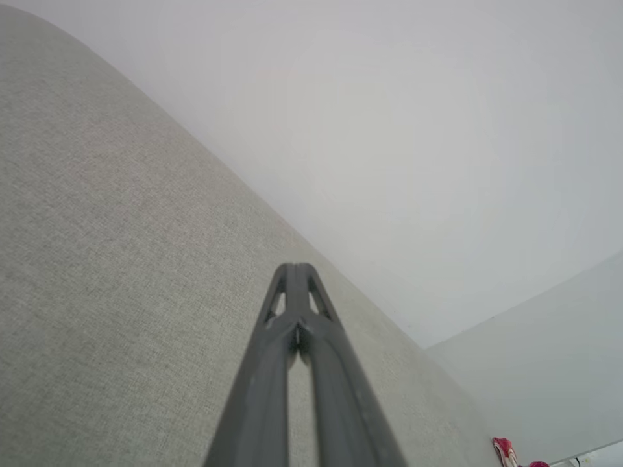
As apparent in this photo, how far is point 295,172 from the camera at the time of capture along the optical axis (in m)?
0.585

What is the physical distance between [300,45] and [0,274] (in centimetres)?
46.4

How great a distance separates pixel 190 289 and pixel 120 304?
5.1 cm

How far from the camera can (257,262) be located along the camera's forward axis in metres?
0.310

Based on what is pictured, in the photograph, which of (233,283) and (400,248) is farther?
(400,248)

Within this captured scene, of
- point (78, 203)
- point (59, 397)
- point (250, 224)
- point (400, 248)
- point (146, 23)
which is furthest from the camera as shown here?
point (400, 248)

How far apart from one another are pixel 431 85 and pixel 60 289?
0.541 m

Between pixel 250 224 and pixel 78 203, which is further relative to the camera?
pixel 250 224

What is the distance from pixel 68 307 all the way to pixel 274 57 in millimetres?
446

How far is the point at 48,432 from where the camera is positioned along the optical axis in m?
0.134

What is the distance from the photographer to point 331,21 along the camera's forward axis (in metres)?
0.452

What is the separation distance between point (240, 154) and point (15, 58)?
34.2 cm

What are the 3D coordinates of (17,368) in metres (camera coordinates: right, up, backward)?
(-0.136, -0.063, -0.137)

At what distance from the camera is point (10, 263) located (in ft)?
0.513

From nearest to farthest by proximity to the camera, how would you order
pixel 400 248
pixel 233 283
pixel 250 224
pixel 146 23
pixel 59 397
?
pixel 59 397 < pixel 233 283 < pixel 250 224 < pixel 146 23 < pixel 400 248

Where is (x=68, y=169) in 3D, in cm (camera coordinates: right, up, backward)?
(-17.4, 4.6, -21.6)

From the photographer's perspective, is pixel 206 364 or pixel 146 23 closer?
pixel 206 364

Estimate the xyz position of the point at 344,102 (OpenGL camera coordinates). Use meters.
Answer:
(0.053, 0.215, -0.516)

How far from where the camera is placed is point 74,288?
6.82 inches

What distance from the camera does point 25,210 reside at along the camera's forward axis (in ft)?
0.582

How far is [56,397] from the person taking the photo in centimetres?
14.2

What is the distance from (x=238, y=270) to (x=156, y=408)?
5.08 inches

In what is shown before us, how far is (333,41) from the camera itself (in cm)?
46.7
